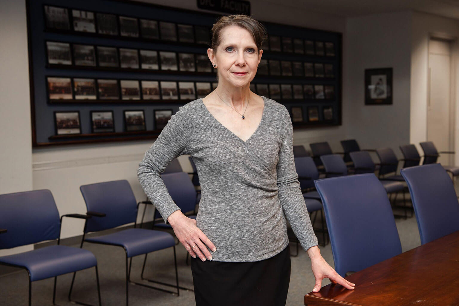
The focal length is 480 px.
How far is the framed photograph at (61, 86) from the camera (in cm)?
503.9
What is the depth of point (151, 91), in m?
5.90
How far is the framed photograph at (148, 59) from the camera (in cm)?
585.2
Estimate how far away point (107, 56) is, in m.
5.47
